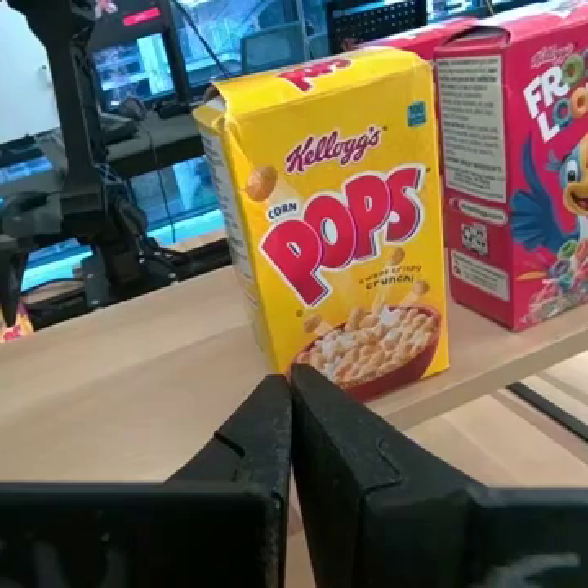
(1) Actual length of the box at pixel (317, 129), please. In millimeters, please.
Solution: 127 millimeters.
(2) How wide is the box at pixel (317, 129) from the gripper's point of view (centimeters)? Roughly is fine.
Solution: 8 centimeters.
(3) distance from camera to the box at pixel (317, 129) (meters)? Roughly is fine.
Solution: 0.17 meters.
